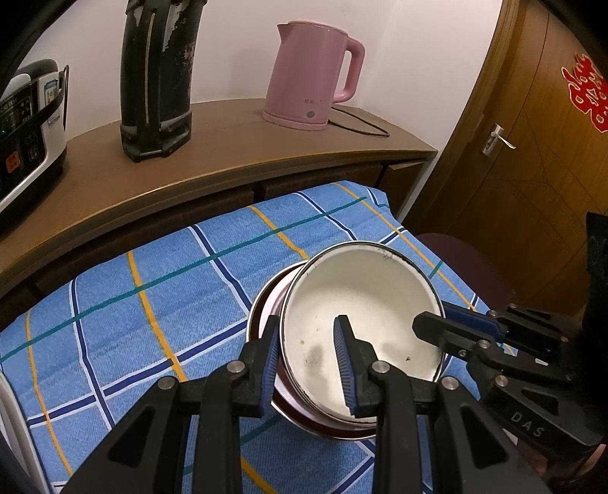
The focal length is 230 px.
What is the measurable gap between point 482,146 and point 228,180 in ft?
3.168

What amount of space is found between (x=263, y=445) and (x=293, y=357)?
2.97 inches

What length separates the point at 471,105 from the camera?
48.3 cm

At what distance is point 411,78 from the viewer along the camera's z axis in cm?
59.1

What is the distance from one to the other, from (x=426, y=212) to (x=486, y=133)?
446 millimetres

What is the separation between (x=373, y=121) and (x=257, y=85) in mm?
387

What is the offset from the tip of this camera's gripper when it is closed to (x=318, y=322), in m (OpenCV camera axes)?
(0.009, 0.006, 0.023)

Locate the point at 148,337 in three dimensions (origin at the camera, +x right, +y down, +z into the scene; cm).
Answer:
(-12.6, 6.1, 14.9)

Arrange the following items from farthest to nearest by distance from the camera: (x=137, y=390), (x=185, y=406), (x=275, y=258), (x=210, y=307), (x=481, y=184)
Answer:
1. (x=481, y=184)
2. (x=275, y=258)
3. (x=210, y=307)
4. (x=137, y=390)
5. (x=185, y=406)

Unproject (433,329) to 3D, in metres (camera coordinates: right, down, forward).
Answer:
(0.075, 0.040, 0.119)

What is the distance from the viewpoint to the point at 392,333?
5.95 inches

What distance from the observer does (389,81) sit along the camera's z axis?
2.172 ft

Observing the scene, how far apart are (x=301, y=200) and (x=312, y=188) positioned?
5.0 centimetres

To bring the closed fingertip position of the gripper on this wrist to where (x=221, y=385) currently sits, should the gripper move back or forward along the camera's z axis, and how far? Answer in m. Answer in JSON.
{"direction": "back", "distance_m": 0.064}

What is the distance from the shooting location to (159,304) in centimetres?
17.0

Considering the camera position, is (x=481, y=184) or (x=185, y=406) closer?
(x=185, y=406)

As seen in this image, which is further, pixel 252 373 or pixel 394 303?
pixel 394 303

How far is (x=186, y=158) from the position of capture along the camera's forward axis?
25.0cm

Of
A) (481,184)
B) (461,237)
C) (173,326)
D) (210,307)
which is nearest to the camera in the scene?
(173,326)

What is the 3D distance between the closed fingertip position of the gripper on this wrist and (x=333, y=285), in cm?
3.3

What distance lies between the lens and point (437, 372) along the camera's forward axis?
0.114 meters

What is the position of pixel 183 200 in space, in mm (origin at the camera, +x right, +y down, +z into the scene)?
(-139, -69, 232)

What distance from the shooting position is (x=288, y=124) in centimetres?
38.9

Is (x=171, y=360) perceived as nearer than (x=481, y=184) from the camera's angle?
Yes

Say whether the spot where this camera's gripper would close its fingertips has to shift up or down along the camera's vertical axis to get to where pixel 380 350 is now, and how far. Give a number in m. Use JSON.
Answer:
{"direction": "down", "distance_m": 0.027}

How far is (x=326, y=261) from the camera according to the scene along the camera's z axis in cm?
13.1

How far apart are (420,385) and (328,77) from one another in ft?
1.574
